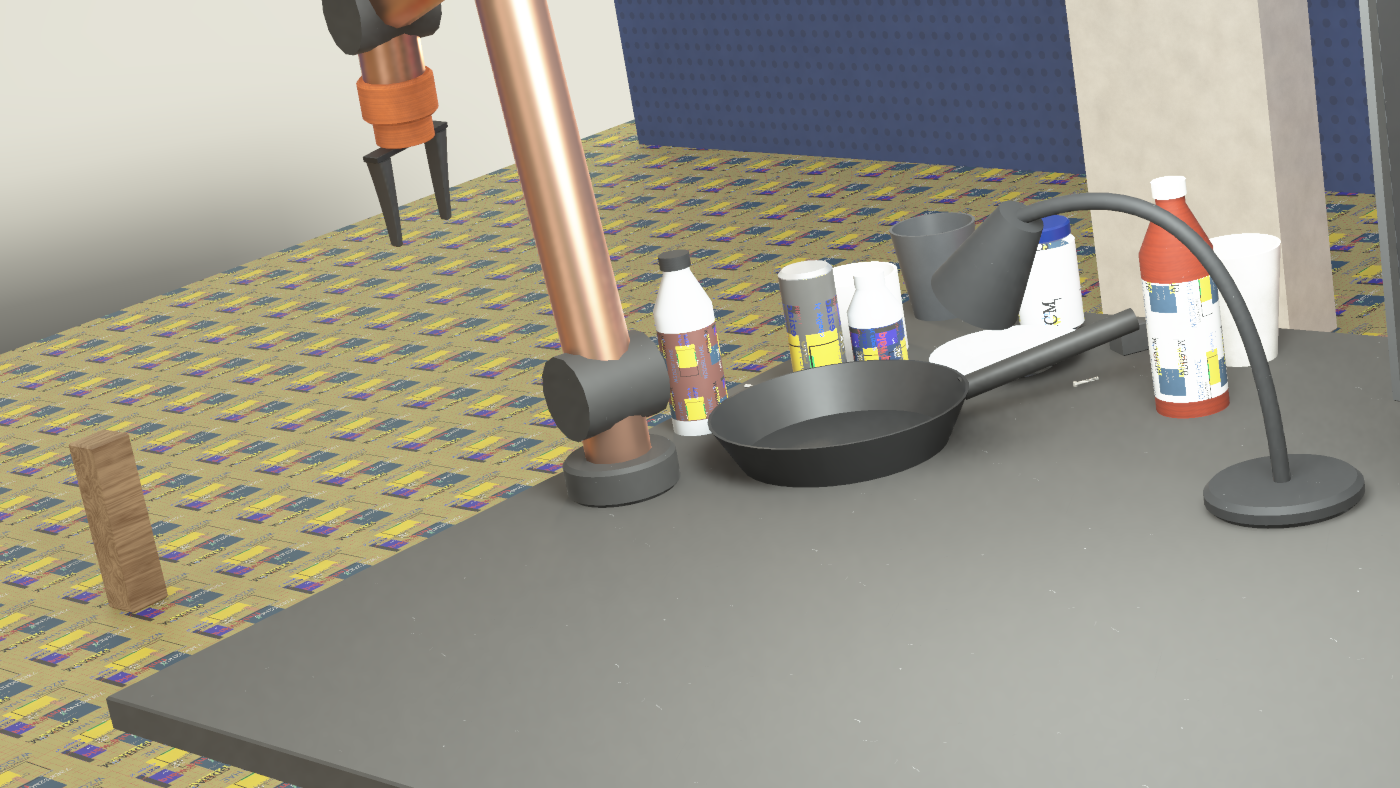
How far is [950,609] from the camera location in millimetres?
1912

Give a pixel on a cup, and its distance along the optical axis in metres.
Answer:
(927, 254), 2.606 metres

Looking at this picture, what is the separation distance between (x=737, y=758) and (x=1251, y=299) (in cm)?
82.5

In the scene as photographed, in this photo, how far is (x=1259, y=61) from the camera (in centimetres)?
482.1

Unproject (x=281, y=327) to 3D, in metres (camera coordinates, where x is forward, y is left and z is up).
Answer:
(6.541, 1.086, 0.173)

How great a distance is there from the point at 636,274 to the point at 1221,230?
6.184 ft

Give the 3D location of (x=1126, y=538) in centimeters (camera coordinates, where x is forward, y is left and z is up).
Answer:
(198.9, -33.6, -11.4)

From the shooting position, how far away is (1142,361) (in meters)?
2.401

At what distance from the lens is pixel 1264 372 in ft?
6.480

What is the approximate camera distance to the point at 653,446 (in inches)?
90.04

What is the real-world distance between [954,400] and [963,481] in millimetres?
145

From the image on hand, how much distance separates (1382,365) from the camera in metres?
2.278

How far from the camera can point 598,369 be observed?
7.308 feet

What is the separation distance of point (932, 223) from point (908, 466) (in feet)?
1.720

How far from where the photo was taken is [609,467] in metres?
2.251

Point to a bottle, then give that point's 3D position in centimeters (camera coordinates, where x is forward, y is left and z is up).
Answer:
[1181,315], at (220.0, -42.0, 6.8)

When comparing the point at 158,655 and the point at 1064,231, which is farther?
the point at 158,655

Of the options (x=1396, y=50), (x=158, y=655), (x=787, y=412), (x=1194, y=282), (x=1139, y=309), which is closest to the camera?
(x=1396, y=50)

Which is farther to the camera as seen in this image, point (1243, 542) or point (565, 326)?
point (565, 326)
